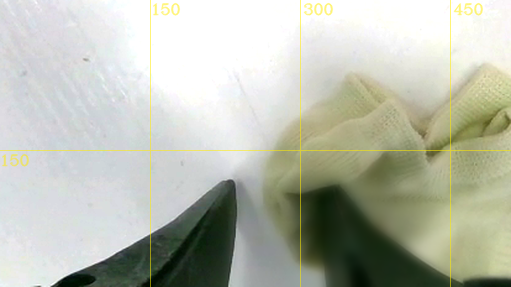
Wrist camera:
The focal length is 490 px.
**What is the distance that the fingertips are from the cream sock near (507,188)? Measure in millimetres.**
About 67 mm

